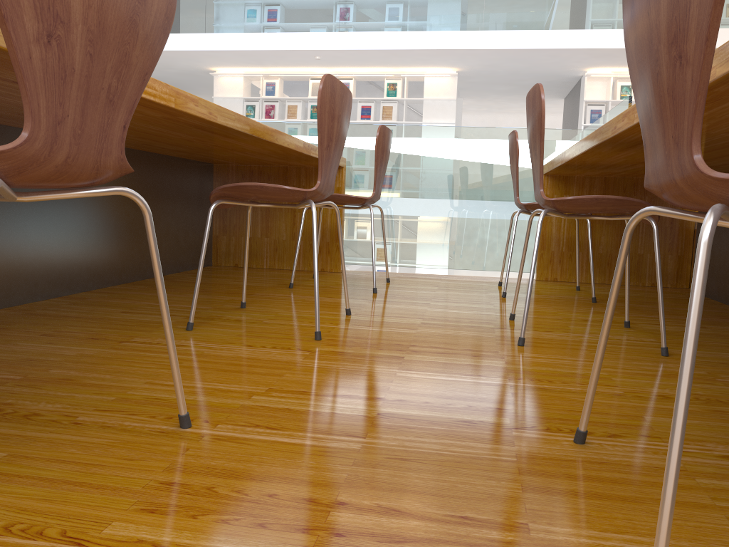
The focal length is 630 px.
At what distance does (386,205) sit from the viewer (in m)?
3.44

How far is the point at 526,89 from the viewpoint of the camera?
1012 centimetres

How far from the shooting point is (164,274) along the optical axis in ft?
9.67

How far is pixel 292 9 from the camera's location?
818 centimetres

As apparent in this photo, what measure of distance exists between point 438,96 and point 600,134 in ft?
24.8

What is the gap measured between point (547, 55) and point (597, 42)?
0.64 meters

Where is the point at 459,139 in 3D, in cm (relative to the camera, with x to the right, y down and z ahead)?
(51, -71, 337)

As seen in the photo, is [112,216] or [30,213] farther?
[112,216]

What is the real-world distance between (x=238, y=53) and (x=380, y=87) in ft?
11.5

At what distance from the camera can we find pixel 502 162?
3.36 metres

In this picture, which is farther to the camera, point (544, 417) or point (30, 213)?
point (30, 213)

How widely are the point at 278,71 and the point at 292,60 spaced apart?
2.62 ft

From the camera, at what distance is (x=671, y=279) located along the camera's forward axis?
10.6ft

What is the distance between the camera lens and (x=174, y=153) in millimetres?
2793

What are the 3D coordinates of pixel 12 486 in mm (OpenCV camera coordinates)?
(-424, 256, 761)

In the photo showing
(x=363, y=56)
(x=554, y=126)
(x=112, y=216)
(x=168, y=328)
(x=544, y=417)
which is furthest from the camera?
(x=554, y=126)

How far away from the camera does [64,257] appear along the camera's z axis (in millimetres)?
2219

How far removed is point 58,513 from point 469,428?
0.60 meters

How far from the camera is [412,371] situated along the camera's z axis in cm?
137

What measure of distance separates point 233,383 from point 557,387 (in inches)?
25.7

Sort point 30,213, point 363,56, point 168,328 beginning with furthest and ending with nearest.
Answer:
point 363,56 > point 30,213 > point 168,328

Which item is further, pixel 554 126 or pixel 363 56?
pixel 554 126

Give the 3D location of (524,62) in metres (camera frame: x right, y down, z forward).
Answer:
(2.11, -2.78, 8.32)
